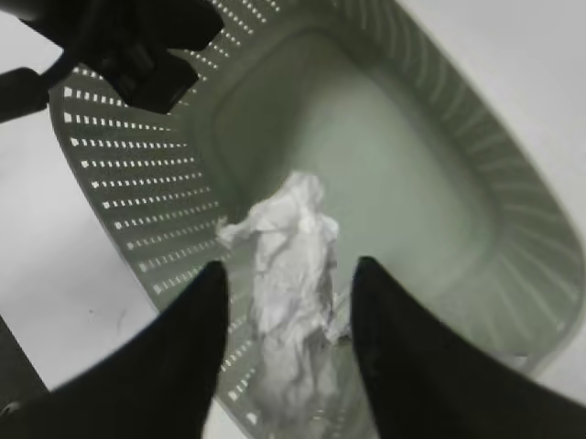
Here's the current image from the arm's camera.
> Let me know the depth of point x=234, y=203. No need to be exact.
About 31 cm.
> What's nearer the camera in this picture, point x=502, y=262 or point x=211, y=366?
It's point x=211, y=366.
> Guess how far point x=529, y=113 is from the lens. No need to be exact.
It's 28 cm away.
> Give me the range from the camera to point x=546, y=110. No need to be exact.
28 cm.
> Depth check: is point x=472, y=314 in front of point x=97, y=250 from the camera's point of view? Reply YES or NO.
YES
